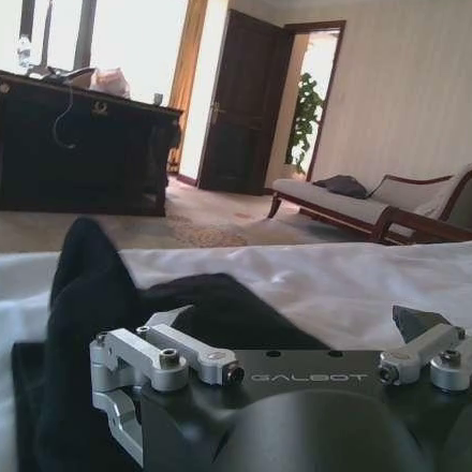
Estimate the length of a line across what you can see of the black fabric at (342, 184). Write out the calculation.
True span ≈ 42.4 cm
Edge pixels: (322, 180), (366, 190)
Span in the image = √((366 − 322)² + (190 − 180)²) = 45 px
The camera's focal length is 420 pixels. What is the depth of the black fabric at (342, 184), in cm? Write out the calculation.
Distance from the camera = focal length × true span ÷ span in the image = 420 × 42.4 ÷ 45 = 395.7 cm
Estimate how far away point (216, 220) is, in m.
3.45
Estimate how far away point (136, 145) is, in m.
3.00
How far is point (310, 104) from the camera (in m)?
5.23
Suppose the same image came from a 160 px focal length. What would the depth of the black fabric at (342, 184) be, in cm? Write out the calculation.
Distance from the camera = focal length × true span ÷ span in the image = 160 × 42.4 ÷ 45 = 150.8 cm
